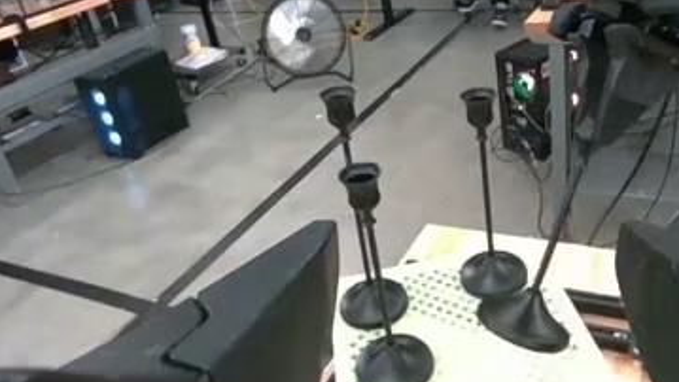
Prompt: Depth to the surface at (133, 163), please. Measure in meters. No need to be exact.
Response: The camera is 3.41 meters from the surface at (133, 163).

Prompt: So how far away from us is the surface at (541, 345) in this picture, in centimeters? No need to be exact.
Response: About 52 centimeters.

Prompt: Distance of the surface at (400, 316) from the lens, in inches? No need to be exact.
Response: It's about 24 inches away.

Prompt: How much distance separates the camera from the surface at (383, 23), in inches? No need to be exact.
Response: Approximately 184 inches.

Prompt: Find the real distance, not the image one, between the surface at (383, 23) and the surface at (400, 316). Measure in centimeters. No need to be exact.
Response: It comes to 431 centimeters.

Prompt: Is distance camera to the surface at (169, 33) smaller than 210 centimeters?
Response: No.

